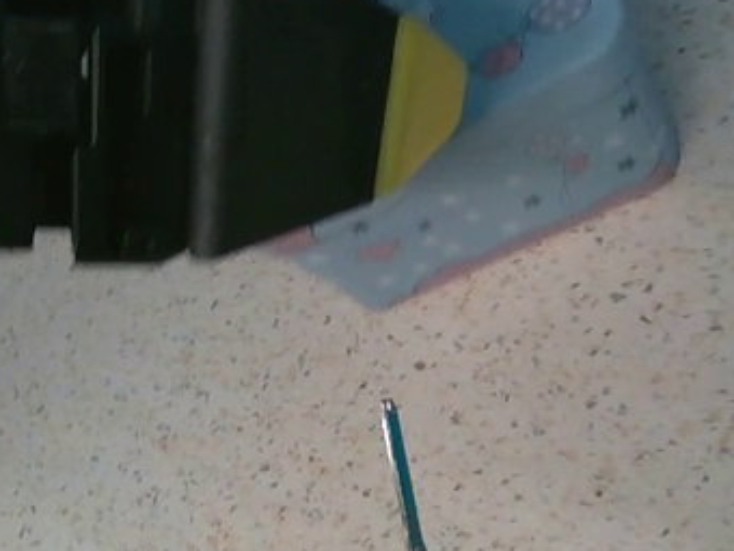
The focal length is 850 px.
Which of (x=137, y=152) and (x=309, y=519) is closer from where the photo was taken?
(x=137, y=152)

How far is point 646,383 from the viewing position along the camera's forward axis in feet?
0.80

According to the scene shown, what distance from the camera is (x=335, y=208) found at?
0.16 metres

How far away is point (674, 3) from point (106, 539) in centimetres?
29.2

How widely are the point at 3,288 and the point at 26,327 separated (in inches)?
1.36

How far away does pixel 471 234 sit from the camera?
0.27m

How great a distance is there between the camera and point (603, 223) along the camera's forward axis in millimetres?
272

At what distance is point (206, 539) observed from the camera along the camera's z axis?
31.1cm

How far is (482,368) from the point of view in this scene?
0.28 m

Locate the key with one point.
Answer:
(409,500)

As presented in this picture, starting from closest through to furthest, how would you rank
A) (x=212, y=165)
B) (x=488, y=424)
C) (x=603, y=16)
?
1. (x=212, y=165)
2. (x=603, y=16)
3. (x=488, y=424)

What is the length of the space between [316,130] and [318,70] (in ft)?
0.04

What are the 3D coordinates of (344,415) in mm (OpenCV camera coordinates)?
(-8, 50, 298)

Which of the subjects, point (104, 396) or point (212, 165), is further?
point (104, 396)

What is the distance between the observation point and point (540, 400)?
0.856 ft

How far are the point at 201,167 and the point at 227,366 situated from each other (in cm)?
19.5

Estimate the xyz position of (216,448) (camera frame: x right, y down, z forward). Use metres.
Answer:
(-0.057, 0.066, 0.324)

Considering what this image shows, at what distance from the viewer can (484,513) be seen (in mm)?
257
